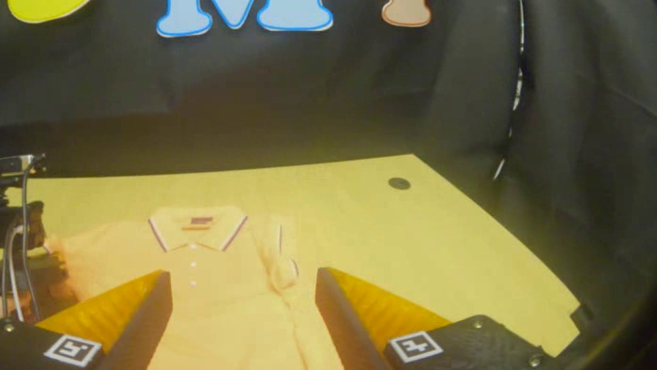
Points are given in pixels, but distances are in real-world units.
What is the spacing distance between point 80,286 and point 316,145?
59.0 cm

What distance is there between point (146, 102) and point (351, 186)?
0.482 metres

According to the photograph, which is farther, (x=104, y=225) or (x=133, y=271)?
(x=104, y=225)

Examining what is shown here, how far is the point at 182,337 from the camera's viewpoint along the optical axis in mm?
288

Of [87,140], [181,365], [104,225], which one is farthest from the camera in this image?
[87,140]

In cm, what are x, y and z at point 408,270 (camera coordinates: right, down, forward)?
(13.6, 15.5, 45.4)

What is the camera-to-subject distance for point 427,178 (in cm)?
72.1

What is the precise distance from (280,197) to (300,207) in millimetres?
51

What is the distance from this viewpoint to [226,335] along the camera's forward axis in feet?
1.010

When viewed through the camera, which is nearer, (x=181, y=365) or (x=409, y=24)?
(x=181, y=365)

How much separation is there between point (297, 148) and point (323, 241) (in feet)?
0.958

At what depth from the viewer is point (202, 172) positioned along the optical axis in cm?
63.6

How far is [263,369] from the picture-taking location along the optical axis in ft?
0.912

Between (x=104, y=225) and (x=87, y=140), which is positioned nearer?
(x=104, y=225)

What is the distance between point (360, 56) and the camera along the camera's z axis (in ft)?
1.972

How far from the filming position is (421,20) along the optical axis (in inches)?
22.93

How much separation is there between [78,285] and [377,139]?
732 millimetres

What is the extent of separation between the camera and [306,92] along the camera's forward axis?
0.610 m

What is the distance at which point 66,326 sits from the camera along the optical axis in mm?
66

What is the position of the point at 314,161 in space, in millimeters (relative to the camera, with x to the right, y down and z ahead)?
(-33, -66, 735)

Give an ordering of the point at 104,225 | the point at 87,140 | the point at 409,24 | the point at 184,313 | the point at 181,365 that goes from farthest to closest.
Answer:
the point at 409,24 > the point at 87,140 > the point at 104,225 > the point at 184,313 > the point at 181,365

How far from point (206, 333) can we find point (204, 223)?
22.9 cm

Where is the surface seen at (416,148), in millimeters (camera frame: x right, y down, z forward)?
(250, -105, 810)
